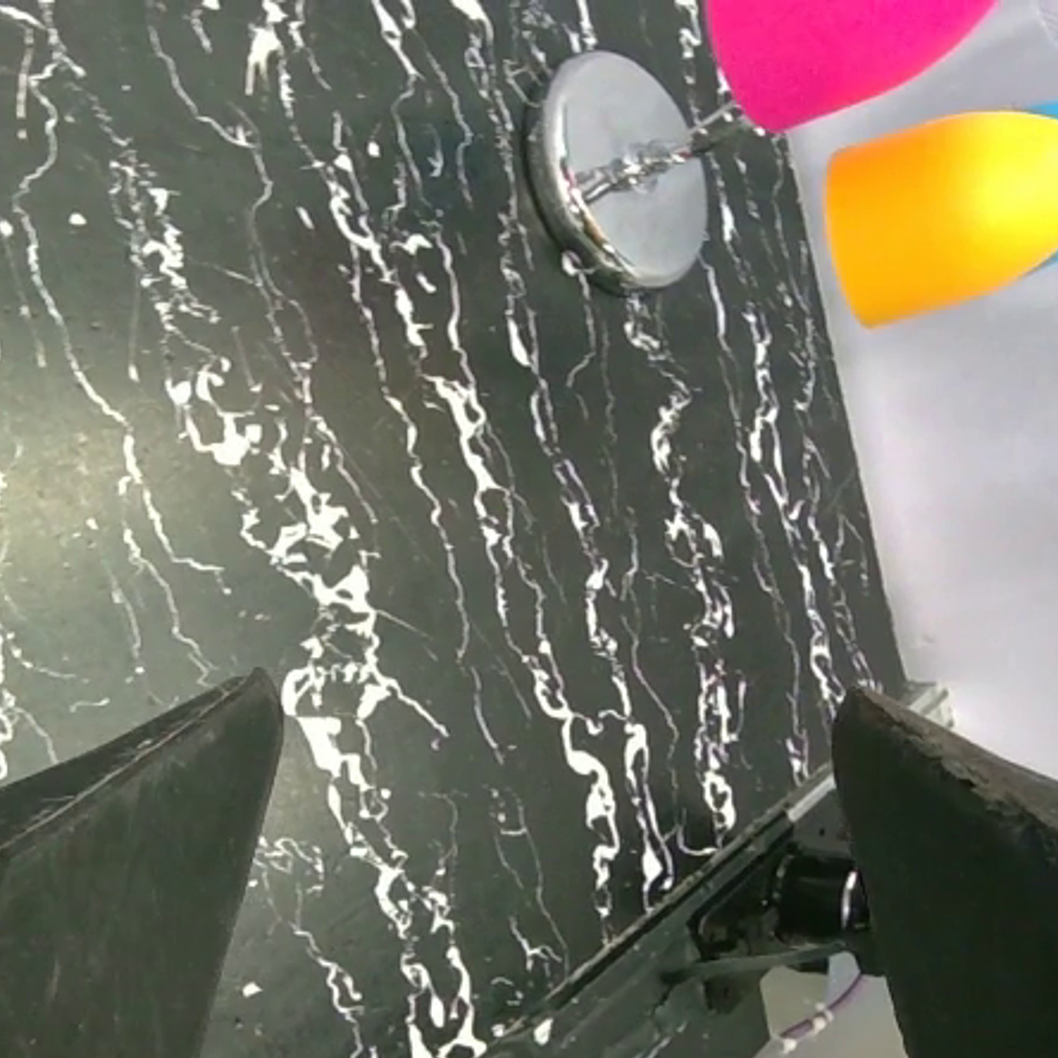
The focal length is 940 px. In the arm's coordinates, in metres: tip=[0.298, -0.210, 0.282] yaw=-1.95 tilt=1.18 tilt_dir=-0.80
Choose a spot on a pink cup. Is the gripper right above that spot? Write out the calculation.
Pink cup: pixel (799, 60)
Spot straight below the gripper: (36, 695)
Gap right in the image ≈ 0.188 m
Gap up in the image ≈ 0.243 m
Image right, in the arm's axes = (cos(yaw), sin(yaw)) = (cos(-1.95), sin(-1.95)) = (-0.370, -0.929)
Image up, in the arm's axes = (-sin(yaw), cos(yaw)) = (0.929, -0.370)
Move = gap right · image right + gap up · image up = 0.188 · (-0.370, -0.929) + 0.243 · (0.929, -0.370) = (0.156, -0.265) m
Target = tip + move = (0.298, -0.210) + (0.156, -0.265) = (0.454, -0.475) m
Distance to move = √(0.156² + (-0.265)²) = 0.308 m
Lined up (within 0.02 m)? 0.308 ≥ 0.02, so no
